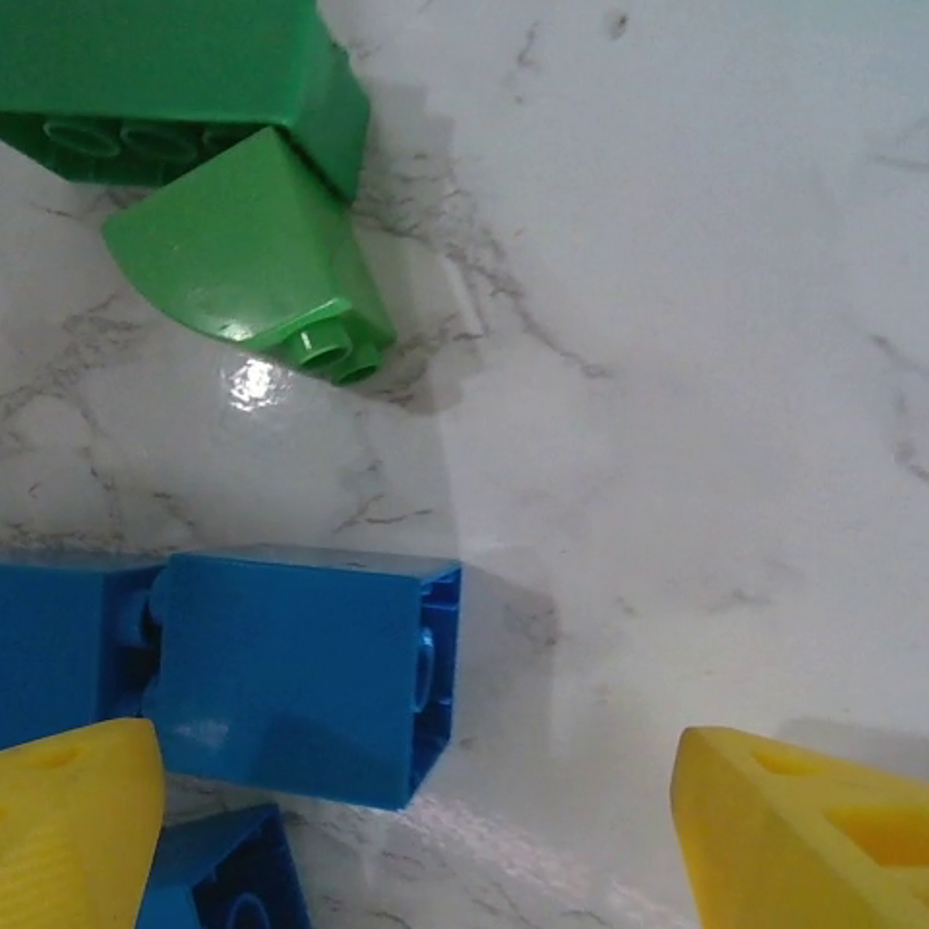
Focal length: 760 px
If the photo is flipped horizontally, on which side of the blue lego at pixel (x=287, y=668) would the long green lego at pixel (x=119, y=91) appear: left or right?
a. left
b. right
b. right
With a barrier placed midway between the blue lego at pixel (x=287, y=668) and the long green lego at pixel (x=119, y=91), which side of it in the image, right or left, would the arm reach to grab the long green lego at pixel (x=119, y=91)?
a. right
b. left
b. left
